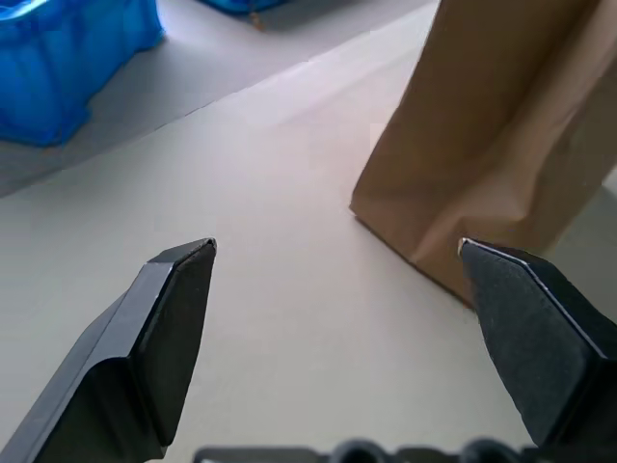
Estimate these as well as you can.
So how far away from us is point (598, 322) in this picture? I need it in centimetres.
Approx. 6.3 cm.
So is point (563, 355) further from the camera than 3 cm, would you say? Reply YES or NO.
YES.
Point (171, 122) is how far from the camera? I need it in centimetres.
Approx. 27.5 cm.
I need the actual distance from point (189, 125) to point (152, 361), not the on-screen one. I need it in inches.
Approx. 9.5 in.
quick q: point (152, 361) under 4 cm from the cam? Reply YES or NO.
NO.
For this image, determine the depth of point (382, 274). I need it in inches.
Approx. 8.2 in.
